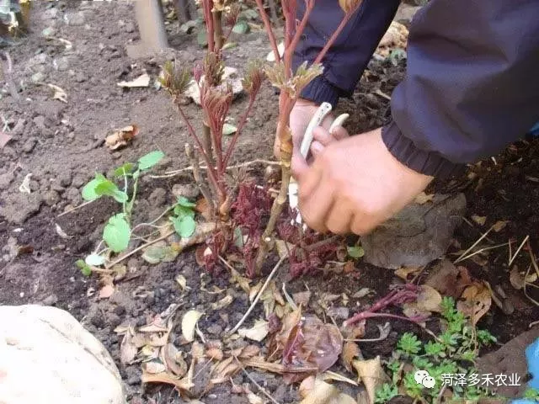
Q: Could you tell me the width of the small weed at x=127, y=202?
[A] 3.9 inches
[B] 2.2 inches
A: [A]
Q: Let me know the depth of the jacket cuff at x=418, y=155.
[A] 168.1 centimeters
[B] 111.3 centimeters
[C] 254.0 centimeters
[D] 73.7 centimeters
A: [D]
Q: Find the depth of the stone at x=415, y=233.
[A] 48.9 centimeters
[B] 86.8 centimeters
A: [B]
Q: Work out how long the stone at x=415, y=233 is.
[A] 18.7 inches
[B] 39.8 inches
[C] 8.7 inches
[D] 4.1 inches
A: [D]
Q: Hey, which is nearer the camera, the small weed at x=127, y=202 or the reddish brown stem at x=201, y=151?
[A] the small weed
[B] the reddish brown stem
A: [B]
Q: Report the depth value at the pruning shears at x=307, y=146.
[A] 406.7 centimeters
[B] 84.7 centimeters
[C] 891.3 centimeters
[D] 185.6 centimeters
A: [B]
